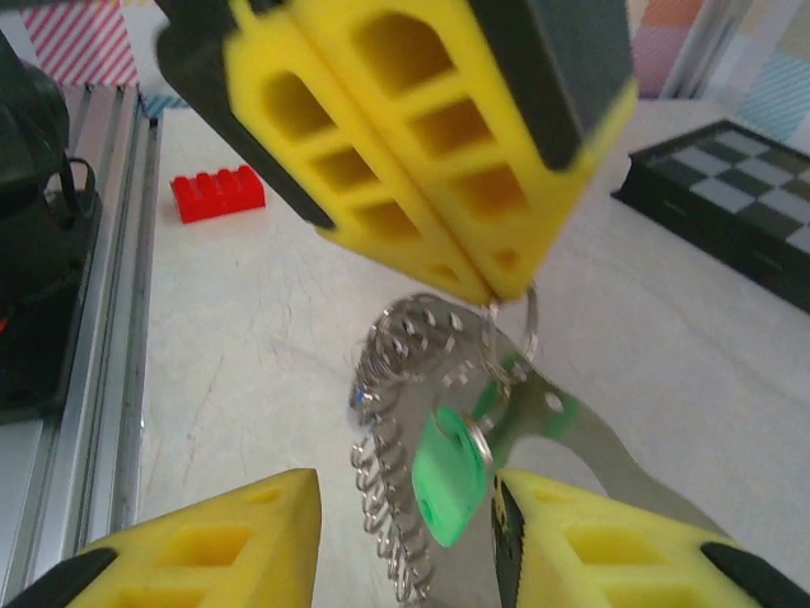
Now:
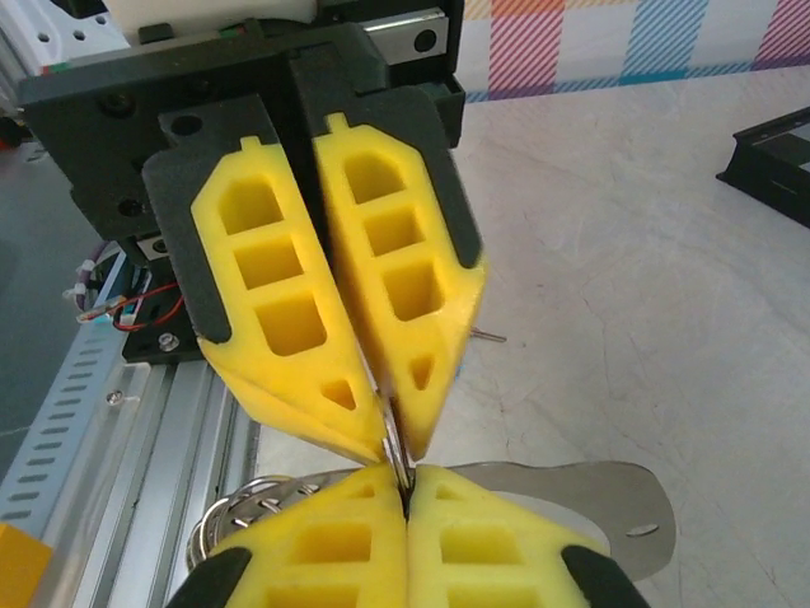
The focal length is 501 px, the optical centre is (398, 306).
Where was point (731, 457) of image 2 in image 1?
[688, 485]
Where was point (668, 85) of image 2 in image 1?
hidden
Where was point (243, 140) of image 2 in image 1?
moved
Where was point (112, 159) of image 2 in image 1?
moved
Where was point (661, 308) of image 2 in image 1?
[591, 327]
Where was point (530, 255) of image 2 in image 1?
hidden
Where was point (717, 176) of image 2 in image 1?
[612, 194]
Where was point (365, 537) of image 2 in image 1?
on the gripper
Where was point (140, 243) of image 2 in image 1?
moved
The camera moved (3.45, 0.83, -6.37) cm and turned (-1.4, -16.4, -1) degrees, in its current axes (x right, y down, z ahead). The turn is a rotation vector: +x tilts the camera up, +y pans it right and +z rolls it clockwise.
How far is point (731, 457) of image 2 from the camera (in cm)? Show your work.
Same point in image 1: (688, 485)
Lens distortion: small
With the camera's turn undone = (688, 485) rotated by (1.4, 16.4, 1) degrees = (916, 522)
Disparity in x = 916 − 731 = 185 px
Pixels from centre = 916 − 398 = 518 px
Depth = (focal length × move right − pixels from centre × move ahead) / disparity = (501 × 3.45 − 518 × (-6.37)) / 185 = (1728.45 − (-3299.66)) / 185 = 5028.11 / 185 = 27.2 cm
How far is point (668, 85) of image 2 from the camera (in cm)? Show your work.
Same point in image 1: hidden, so can't triangulate
Depth by eye ≈ 59.1 cm
